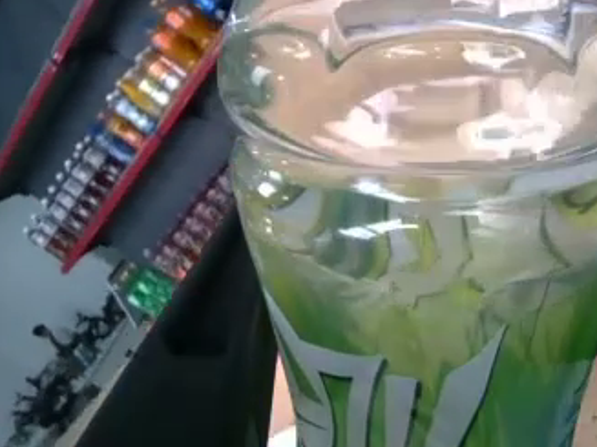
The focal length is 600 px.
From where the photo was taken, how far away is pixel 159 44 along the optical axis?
188.3cm

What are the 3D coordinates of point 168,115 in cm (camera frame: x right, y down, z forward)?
(-40.4, -34.6, 197.3)

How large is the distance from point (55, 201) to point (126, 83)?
50.6 centimetres

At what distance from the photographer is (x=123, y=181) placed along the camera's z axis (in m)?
2.111

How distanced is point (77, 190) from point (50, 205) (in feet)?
0.320

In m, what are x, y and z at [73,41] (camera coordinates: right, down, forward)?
(-0.667, -0.554, 1.891)

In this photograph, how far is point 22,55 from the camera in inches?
83.37

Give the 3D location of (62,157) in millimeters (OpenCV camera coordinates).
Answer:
(-806, -233, 2210)

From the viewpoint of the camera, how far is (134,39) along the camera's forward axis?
1917mm

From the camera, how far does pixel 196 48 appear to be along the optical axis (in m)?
1.863

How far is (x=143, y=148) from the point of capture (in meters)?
2.039

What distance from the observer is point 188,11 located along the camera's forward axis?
181.1 centimetres

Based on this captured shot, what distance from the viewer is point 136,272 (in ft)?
7.409

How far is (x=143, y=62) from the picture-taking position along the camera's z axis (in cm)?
192.1
